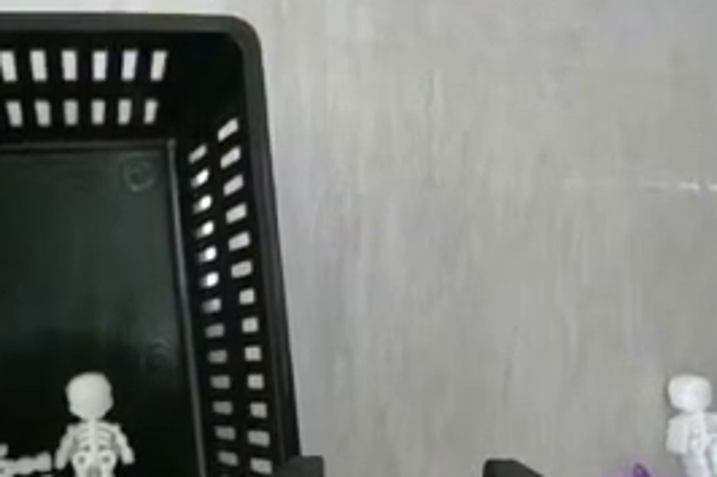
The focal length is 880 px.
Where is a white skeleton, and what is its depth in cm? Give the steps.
Pixel: (95, 443)
Edge pixels: (58, 454), (121, 432)
Span in the image = √((121 − 58)² + (454 − 432)²) = 67 px
True span ≈ 1.7 cm
Depth = focal length × true span ÷ span in the image = 880 × 1.7 ÷ 67 = 22.3 cm
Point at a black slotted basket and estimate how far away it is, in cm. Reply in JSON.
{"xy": [66, 125], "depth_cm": 22.7}
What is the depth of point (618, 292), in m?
0.289
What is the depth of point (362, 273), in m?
0.263
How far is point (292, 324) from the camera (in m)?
0.257
